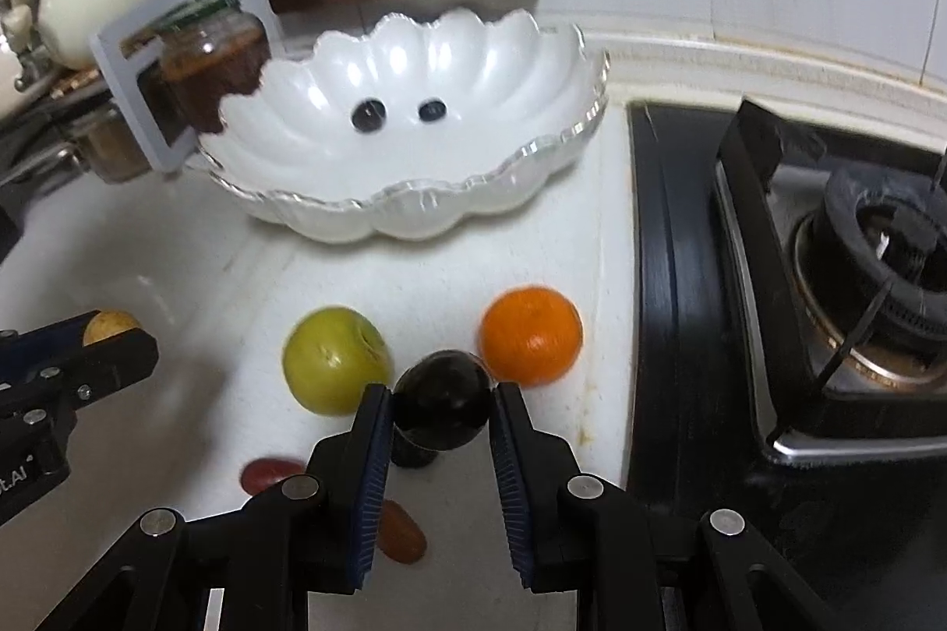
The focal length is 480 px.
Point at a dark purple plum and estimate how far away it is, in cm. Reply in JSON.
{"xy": [442, 407], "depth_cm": 11.6}
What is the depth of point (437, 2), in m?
0.401
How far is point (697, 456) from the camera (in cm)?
16.5
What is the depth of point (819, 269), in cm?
19.0
